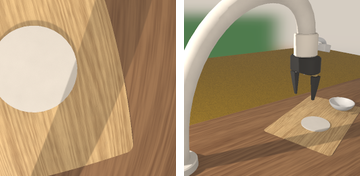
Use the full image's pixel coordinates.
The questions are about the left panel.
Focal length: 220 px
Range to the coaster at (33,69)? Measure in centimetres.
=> 24.5
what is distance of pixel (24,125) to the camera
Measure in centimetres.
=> 25.5
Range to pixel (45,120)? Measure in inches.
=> 10.3
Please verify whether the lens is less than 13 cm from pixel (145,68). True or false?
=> False.
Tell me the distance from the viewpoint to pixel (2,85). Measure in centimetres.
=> 23.8
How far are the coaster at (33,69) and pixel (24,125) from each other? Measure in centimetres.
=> 7.0
